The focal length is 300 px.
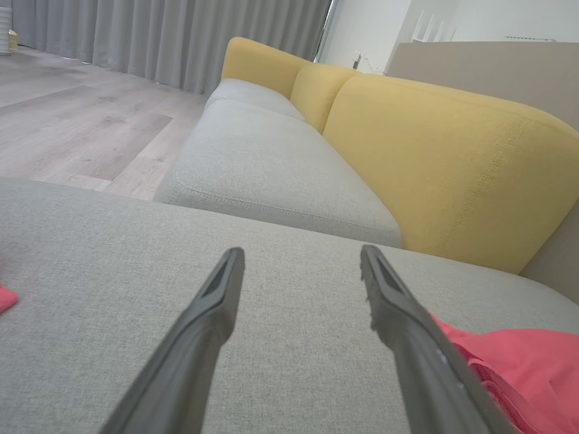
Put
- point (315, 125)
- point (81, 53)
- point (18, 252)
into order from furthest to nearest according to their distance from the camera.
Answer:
point (81, 53), point (315, 125), point (18, 252)

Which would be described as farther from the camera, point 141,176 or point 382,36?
point 382,36

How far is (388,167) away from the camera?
0.906 metres

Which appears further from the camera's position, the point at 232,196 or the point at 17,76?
the point at 17,76

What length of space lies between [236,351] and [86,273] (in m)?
0.149

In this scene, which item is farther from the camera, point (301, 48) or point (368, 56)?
point (301, 48)

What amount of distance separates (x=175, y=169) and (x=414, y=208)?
0.579m

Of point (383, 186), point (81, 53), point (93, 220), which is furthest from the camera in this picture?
point (81, 53)

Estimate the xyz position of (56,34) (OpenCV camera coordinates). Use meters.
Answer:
(-2.320, -1.826, 2.974)

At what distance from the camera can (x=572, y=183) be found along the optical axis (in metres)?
0.607

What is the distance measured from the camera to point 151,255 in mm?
300

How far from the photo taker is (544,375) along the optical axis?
216 mm

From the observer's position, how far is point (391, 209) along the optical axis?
2.771ft

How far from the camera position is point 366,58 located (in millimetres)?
2036

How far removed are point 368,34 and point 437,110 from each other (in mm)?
1689

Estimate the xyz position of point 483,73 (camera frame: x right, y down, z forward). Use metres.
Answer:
(0.691, -0.512, 1.026)

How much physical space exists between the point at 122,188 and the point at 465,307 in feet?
3.823

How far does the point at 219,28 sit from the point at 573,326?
12.144 ft

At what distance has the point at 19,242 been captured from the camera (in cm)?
27.0

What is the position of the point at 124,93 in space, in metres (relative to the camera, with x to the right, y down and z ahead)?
(-1.335, -1.000, 2.447)

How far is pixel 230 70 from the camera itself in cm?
259.1

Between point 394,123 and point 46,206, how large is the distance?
90.5 cm

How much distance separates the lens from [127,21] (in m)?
3.028
